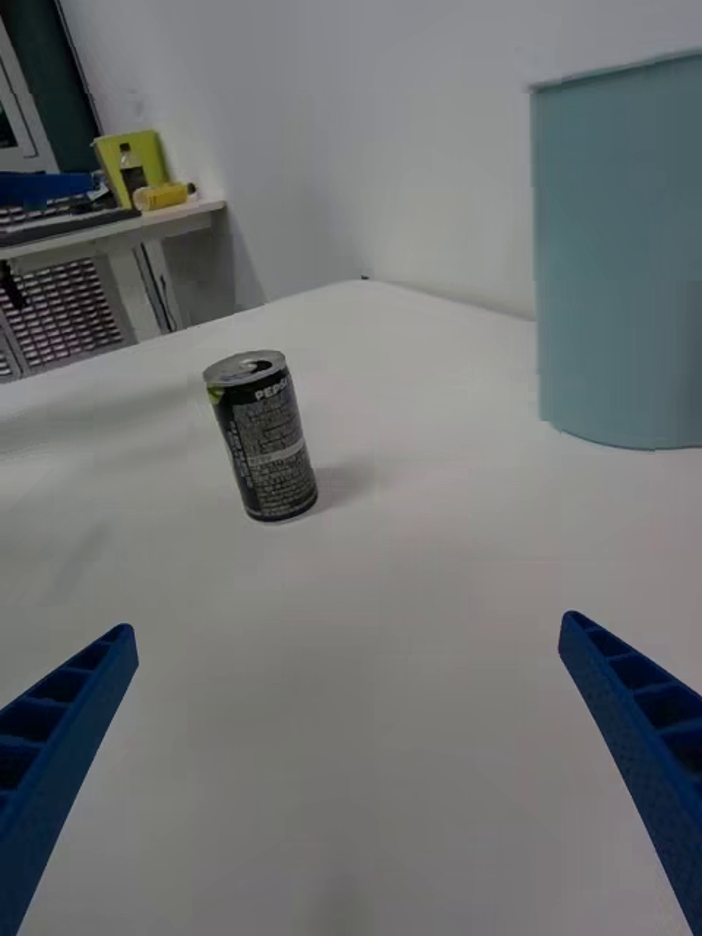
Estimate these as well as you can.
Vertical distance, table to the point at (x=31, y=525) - 0 mm
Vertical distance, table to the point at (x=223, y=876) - 0 mm
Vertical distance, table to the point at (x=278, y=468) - 41 mm
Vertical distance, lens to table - 213 mm
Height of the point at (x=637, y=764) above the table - 111 mm
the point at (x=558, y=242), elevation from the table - 133 mm
